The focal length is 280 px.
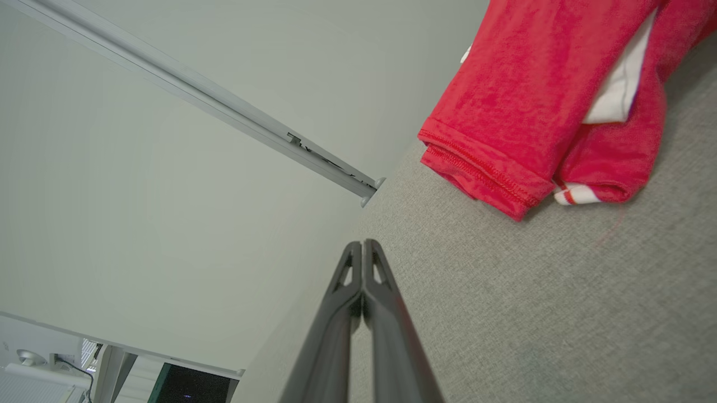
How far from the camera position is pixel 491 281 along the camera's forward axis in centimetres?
18.3

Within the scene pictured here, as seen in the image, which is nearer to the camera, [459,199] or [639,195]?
[639,195]

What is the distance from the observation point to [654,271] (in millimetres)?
119

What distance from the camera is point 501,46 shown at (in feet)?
0.646

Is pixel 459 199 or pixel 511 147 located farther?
pixel 459 199

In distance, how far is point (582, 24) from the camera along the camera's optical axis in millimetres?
152

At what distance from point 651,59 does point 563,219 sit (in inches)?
3.66

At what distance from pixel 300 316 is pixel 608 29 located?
49.1 centimetres

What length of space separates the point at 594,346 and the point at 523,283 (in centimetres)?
4.7

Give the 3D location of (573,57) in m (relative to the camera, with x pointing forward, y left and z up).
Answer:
(0.155, -0.124, 0.096)

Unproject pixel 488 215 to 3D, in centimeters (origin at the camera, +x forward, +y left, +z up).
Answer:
(20.9, -9.8, 0.7)

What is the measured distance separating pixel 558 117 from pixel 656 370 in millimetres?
132

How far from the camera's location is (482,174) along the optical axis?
7.48 inches

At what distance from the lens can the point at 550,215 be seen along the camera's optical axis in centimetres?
17.1

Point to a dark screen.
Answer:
[190, 387]

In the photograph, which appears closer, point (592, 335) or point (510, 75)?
point (592, 335)

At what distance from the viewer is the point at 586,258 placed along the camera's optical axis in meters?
0.145

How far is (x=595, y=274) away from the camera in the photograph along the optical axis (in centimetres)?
13.9
